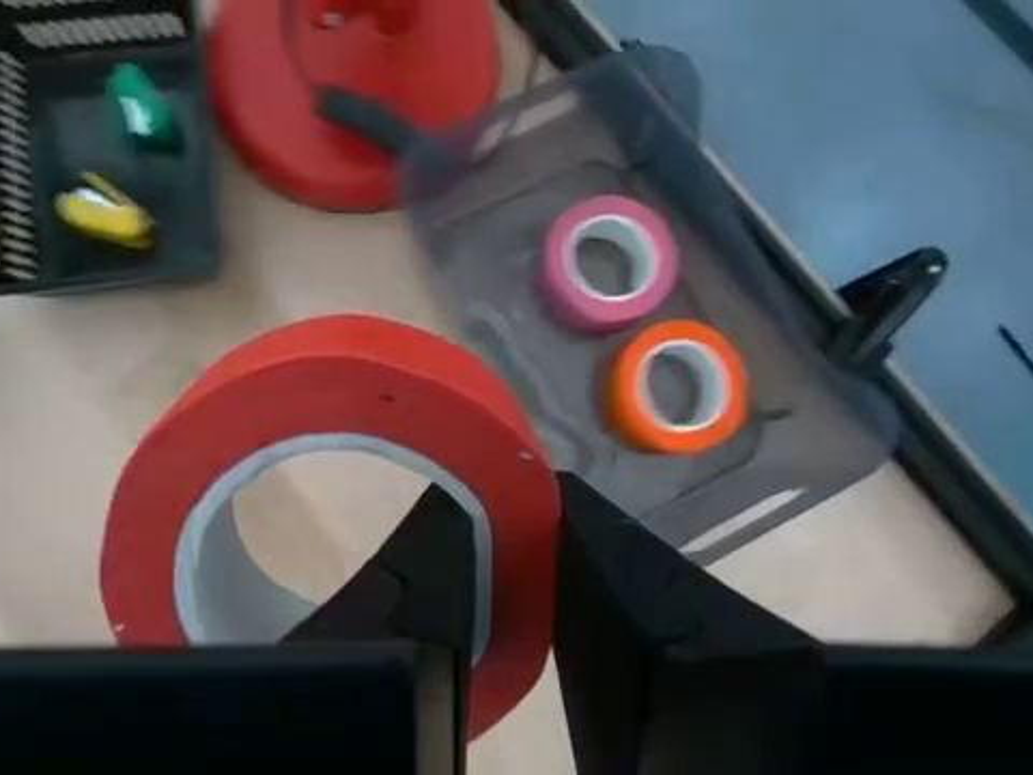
- Scanning the picture right to left like Arabic text, which would you reach first, the pink roll located at (612, 218) or the red tape roll located at (349, 375)?
= the pink roll
- A rope from the camera is just long enough to reach the red tape roll located at (349, 375). Would it reach the pink roll located at (612, 218) too?
= no
- If a grayscale depth render shows close things white and distant things black, which would be whiter, the pink roll located at (612, 218) or the red tape roll located at (349, 375)?
= the red tape roll
- To make the red tape roll located at (349, 375)'s bounding box enclose the pink roll located at (612, 218) as well, do you extend it on the left or right side?
= right
- Is the basket located at (33, 52) farther from the right or left edge of the photo?
= right
